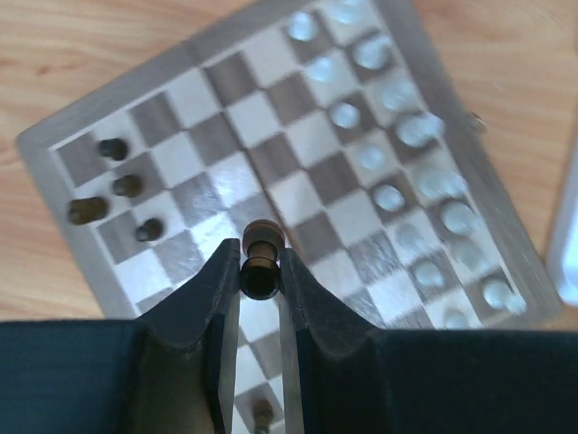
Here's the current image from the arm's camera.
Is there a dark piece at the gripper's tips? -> Yes, a dark brown piece is at the tips of the gripper.
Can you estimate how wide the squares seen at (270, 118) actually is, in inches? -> 1.1
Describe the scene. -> A checkered game board with a grey border lies at an angle, seen from above. Clear or pale pieces are lined up on one side, and a few dark pieces stand on the other. Dark gripper fingers reach in from the bottom, with a dark brown piece at their tips.
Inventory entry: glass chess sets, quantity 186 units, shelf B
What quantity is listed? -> 186 units
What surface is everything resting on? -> A light brown wooden surface
